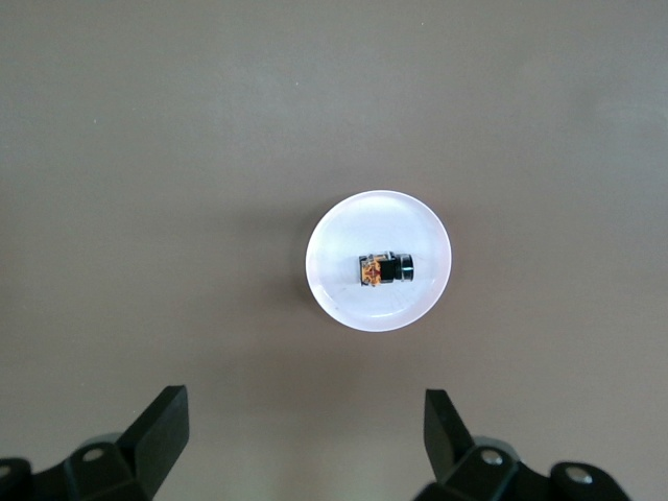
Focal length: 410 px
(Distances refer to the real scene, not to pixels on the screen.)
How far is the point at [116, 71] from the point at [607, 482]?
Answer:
approximately 55.1 centimeters
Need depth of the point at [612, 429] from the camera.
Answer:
approximately 60.2 centimeters
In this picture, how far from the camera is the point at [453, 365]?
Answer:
approximately 56.7 centimeters
